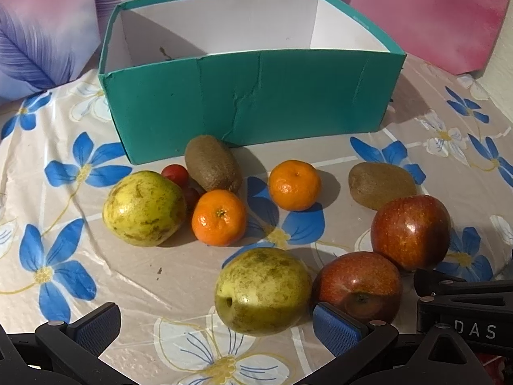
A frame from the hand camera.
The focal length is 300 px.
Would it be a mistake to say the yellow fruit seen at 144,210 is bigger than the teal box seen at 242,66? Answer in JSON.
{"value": "yes"}
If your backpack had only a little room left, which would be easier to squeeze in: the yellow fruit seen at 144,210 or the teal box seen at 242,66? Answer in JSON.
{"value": "the yellow fruit"}
